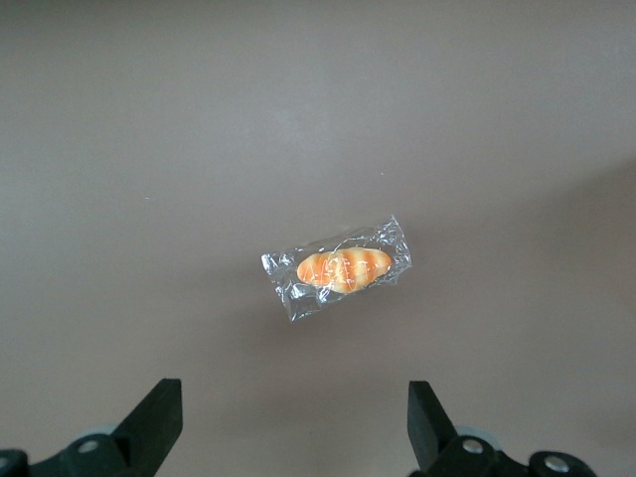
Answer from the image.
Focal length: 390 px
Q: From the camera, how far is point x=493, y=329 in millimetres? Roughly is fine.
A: The z-distance from the camera to point x=493, y=329 is 595 mm.
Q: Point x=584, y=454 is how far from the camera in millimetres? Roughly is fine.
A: From the viewpoint of this photo, point x=584, y=454 is 635 mm away.
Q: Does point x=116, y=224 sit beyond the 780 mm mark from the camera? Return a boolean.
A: False
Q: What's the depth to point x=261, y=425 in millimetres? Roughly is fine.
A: Relative to the camera, point x=261, y=425 sits at a depth of 609 mm.
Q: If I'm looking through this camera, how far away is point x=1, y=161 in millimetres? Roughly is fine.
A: The estimated depth of point x=1, y=161 from the camera is 531 mm.
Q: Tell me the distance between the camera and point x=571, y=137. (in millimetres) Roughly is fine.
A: From the viewpoint of this photo, point x=571, y=137 is 551 mm away.
